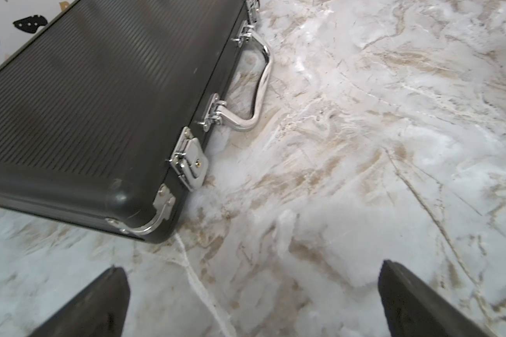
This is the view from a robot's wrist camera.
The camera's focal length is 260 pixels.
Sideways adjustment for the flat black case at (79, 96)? 128 millimeters to the left
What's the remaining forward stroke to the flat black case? 120 millimeters
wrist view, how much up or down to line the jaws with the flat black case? 21 millimeters up
